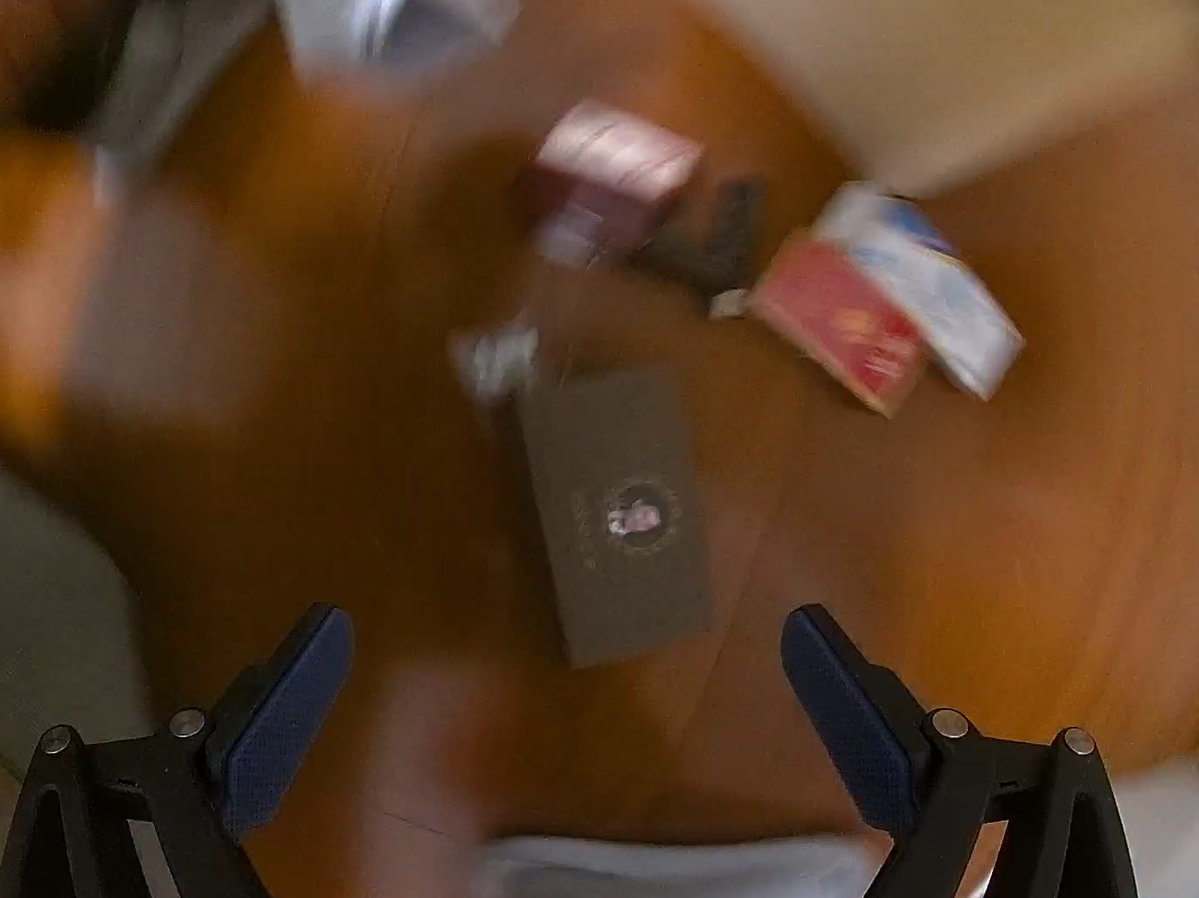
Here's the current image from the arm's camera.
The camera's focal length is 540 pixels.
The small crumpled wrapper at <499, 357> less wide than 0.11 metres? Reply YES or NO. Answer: YES
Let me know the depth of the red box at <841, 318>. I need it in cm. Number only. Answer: 24.0
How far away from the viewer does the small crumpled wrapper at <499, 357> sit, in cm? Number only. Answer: 27.6
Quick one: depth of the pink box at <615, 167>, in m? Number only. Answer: 0.223
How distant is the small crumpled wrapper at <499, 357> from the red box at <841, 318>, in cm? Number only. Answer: 18.0
